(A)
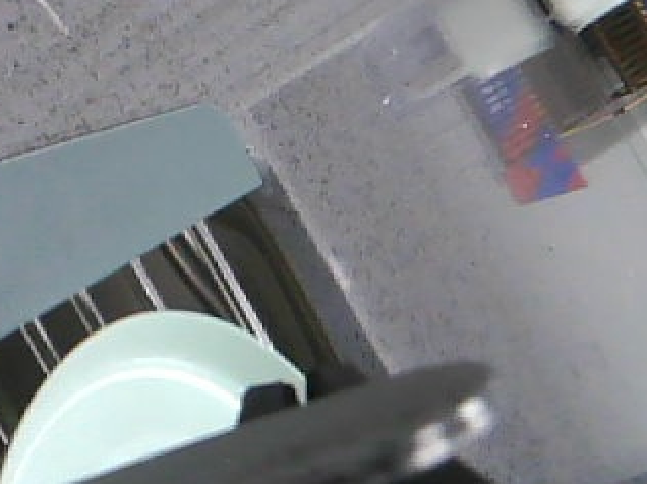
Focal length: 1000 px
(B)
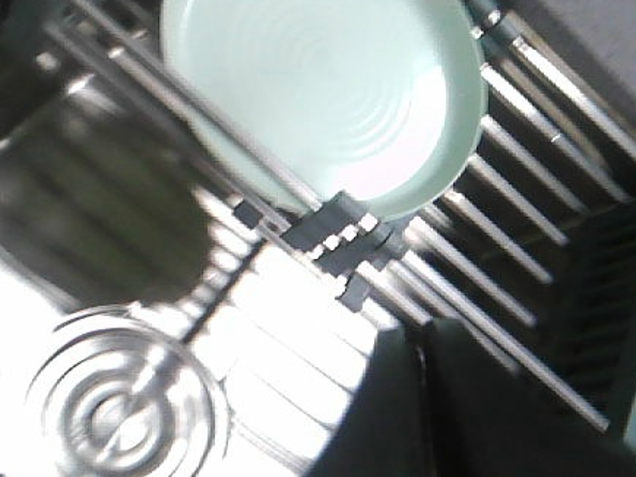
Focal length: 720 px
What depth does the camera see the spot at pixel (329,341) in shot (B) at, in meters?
0.487m
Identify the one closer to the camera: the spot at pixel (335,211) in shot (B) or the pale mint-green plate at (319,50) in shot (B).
the spot at pixel (335,211) in shot (B)
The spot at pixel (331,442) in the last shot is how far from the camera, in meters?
0.081m
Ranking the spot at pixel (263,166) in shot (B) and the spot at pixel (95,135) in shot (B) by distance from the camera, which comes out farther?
the spot at pixel (95,135) in shot (B)
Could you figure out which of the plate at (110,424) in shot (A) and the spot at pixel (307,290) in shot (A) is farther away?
the spot at pixel (307,290) in shot (A)
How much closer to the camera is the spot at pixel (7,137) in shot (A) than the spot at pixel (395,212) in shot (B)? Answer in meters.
0.124m
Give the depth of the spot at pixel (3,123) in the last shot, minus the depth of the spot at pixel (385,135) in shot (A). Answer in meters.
-0.199m
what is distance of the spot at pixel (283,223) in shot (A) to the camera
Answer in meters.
0.436m
